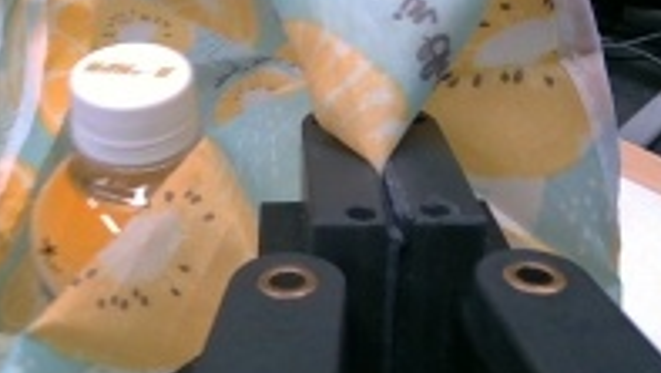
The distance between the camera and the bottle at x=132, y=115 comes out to 16 cm.
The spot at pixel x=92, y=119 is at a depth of 16 cm.
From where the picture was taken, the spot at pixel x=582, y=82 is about 11 cm away.
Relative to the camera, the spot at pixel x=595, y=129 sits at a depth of 11 cm.
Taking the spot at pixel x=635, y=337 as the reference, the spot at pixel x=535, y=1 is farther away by 3 cm.
